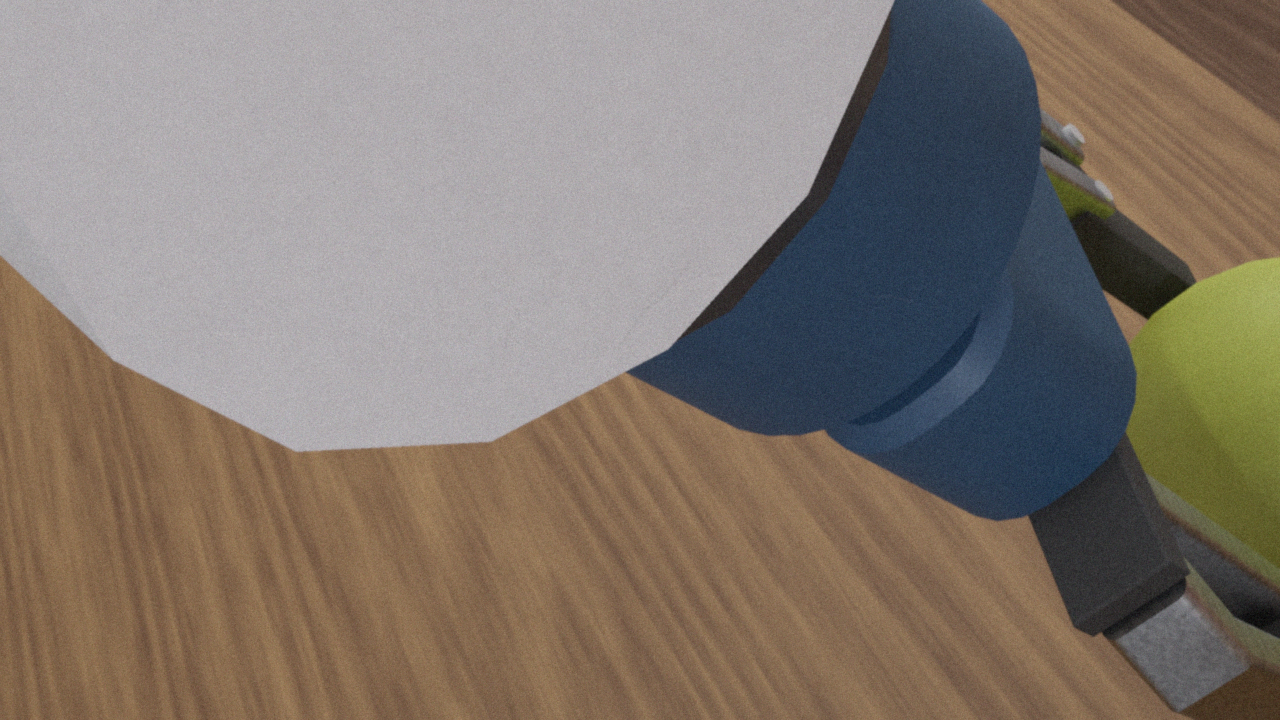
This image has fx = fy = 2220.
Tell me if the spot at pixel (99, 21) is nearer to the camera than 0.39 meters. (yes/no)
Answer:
yes
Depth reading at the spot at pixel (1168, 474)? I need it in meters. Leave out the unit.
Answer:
0.374
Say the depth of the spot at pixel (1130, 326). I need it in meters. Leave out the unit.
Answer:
0.612
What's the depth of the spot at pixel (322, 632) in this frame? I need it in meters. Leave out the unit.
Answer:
0.545
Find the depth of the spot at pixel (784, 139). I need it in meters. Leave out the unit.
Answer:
0.240
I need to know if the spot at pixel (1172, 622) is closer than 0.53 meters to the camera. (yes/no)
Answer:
yes
